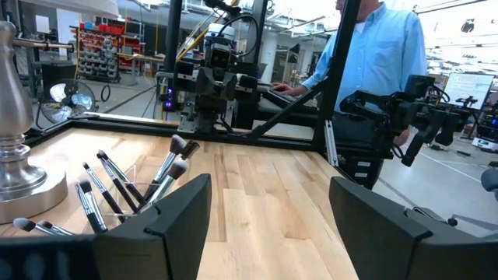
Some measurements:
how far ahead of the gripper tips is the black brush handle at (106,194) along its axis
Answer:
About 137 millimeters.
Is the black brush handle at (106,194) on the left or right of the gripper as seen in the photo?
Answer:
Left.
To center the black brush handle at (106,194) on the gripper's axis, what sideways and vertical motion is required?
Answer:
167 millimeters to the left, 89 millimeters down.
